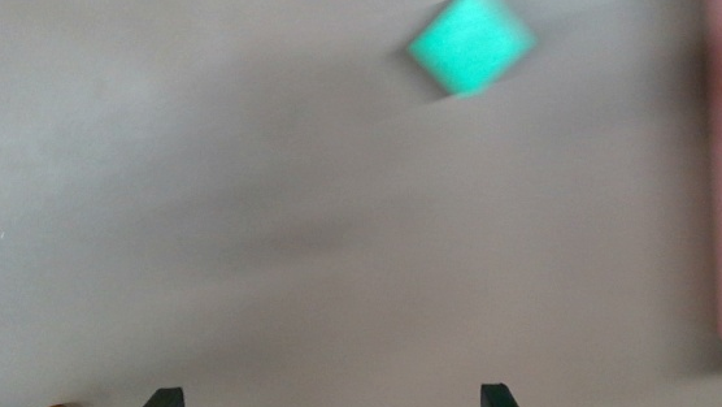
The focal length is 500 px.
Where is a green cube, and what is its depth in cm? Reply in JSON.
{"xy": [474, 40], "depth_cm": 31.1}
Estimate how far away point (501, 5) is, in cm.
34.8
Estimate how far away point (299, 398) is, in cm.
47.1
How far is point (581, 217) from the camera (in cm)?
39.8
